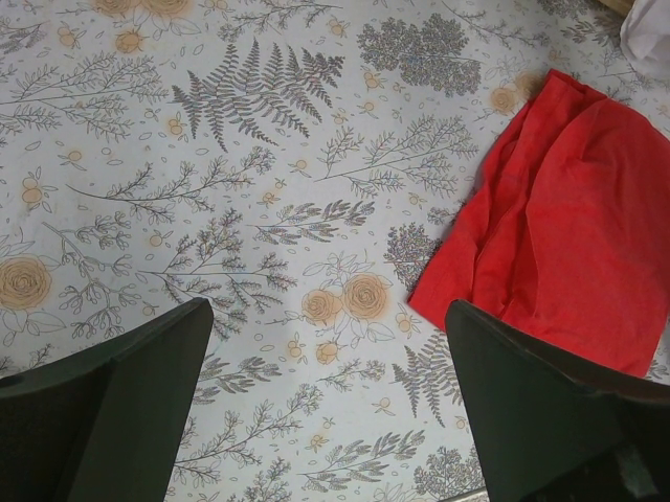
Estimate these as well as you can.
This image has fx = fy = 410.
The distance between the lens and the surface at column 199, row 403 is 30.8 centimetres.
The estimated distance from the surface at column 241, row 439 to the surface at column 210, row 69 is 30.6 centimetres.
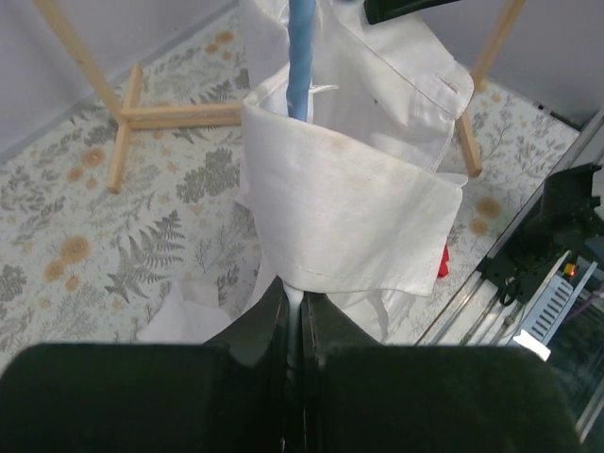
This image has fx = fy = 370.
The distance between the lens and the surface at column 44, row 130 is 66.3 centimetres.
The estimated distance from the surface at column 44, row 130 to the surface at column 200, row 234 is 37.7 centimetres.
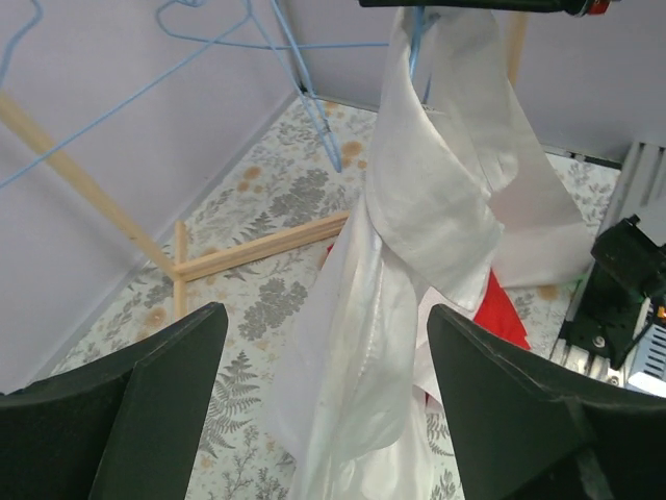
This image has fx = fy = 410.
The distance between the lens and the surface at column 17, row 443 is 5.2 centimetres.
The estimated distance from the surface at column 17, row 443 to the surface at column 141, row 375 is 2.9 centimetres.
